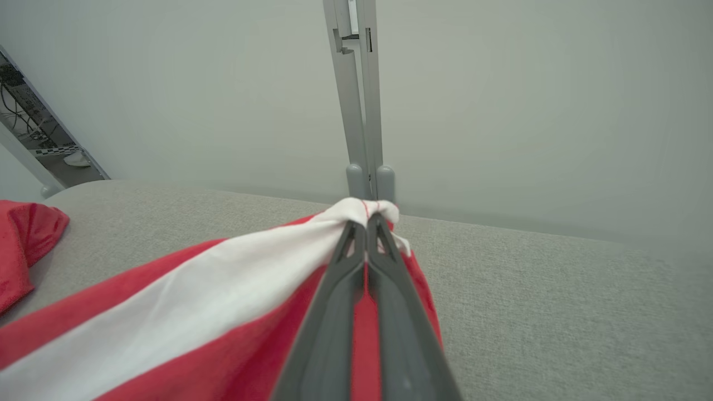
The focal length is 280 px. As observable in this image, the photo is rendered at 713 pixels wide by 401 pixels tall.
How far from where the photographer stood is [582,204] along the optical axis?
51.6 centimetres

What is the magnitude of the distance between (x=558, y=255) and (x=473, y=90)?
0.295 m

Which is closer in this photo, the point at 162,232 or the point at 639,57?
the point at 162,232

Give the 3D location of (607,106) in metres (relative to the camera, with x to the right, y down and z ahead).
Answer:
(0.384, -0.142, 0.401)

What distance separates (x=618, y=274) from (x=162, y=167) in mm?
1049

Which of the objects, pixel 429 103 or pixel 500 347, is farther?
pixel 429 103

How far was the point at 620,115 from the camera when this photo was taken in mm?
404

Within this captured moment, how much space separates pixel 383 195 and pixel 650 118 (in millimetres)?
472

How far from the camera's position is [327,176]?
2.189 feet

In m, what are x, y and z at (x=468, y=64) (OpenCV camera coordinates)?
(0.177, -0.210, 0.424)

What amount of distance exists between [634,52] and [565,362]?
423 mm

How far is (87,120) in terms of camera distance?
0.804 metres

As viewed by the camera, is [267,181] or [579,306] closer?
[579,306]

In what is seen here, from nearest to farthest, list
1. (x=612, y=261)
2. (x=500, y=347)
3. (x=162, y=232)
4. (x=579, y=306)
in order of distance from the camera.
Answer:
(x=500, y=347) → (x=579, y=306) → (x=612, y=261) → (x=162, y=232)

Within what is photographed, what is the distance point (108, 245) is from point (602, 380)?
483mm

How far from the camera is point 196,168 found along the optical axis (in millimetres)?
798

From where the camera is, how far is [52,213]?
0.348 meters

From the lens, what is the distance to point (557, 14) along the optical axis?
0.352 m

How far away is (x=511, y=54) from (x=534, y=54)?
31 millimetres

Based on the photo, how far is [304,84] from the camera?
1.735 ft

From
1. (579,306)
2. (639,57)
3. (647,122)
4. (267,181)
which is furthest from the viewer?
(267,181)

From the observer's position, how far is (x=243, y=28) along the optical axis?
1.610ft

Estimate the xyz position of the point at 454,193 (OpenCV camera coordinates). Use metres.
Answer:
(0.213, -0.013, 0.590)
